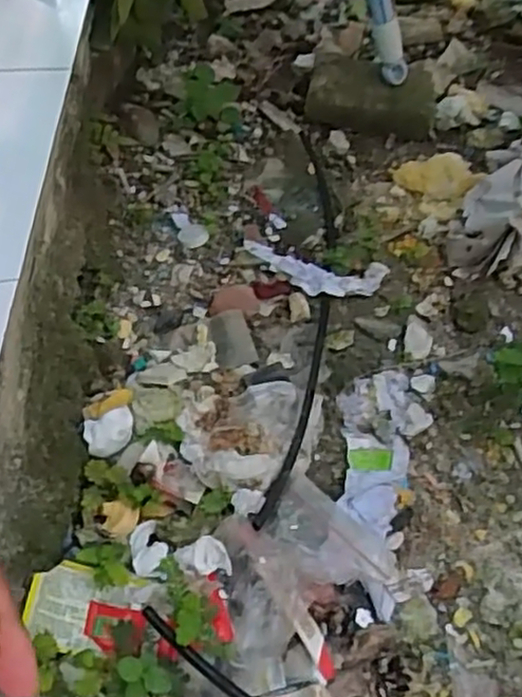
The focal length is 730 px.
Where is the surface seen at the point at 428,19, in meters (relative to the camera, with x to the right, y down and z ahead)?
(0.228, -0.447, 0.996)

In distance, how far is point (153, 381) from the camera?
646 millimetres

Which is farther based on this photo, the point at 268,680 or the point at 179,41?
the point at 179,41

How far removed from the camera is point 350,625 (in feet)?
1.711

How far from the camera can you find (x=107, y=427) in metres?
0.599

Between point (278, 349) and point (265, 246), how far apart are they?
119 mm

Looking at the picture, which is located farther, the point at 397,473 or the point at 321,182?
the point at 321,182

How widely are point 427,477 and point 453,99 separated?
495 mm

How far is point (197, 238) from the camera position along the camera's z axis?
745 mm

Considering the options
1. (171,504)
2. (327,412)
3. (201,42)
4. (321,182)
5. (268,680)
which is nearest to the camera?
(268,680)

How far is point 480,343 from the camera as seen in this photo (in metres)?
0.717

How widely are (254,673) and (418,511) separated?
7.84 inches

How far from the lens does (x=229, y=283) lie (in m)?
0.722

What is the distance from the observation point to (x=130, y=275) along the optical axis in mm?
715

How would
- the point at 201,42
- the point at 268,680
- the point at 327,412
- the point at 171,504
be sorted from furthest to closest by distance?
the point at 201,42
the point at 327,412
the point at 171,504
the point at 268,680

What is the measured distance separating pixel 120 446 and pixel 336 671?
242mm

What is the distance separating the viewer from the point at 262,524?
0.562m

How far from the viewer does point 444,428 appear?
65.2 centimetres

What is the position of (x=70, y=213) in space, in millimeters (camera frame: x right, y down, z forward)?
(-168, -119, 642)

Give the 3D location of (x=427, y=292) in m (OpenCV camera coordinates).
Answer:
(0.169, -0.057, 0.742)

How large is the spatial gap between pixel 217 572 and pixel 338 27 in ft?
2.472

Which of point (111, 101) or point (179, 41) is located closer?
point (111, 101)

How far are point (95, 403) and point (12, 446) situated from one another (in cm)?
12.5
